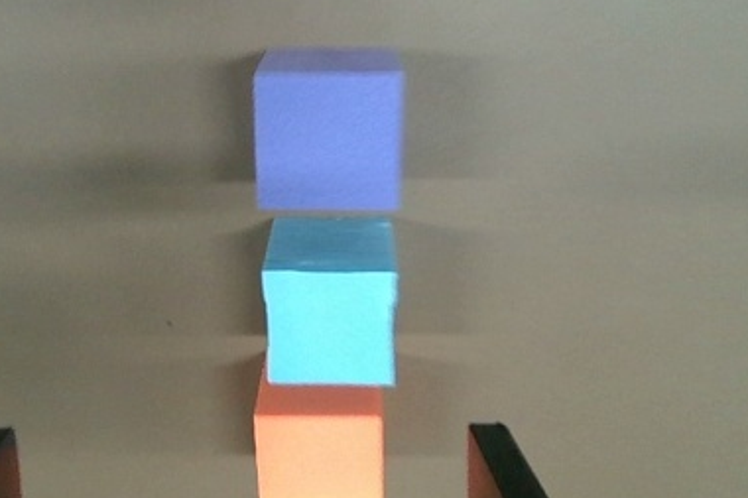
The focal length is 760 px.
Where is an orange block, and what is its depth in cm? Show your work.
Pixel: (319, 463)
Opposite edges: (254, 444), (384, 444)
Apparent size = 384 - 254 = 130 px
Physical size ~ 6.2 cm
Distance = focal length * physical size / apparent size = 760 * 6.2 / 130 = 36.2 cm
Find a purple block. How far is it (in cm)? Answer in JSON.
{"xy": [331, 128], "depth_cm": 31.1}
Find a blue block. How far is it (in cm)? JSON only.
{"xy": [331, 302], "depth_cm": 33.9}
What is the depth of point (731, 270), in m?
0.381
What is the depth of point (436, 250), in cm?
39.0
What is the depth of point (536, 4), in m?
0.344
